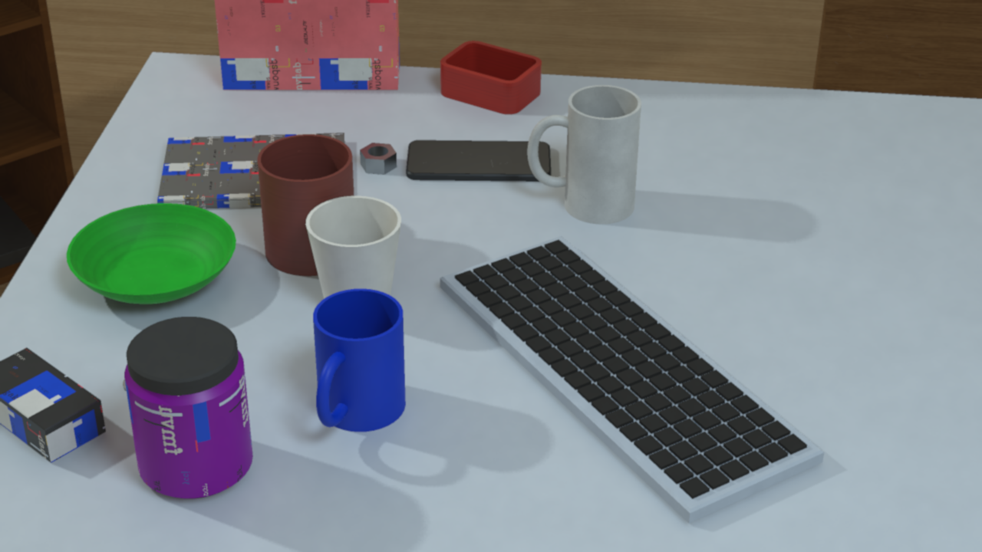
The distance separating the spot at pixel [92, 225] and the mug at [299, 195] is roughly 0.20 m.
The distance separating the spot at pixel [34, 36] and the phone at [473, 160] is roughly 1.13 m.
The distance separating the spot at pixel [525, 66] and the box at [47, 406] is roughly 0.70 m.
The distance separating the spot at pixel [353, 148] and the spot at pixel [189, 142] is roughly 0.16 m.
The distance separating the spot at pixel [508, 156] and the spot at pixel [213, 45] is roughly 1.82 m.
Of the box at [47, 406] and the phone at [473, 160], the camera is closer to the box.
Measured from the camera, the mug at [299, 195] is 1.42 m away.
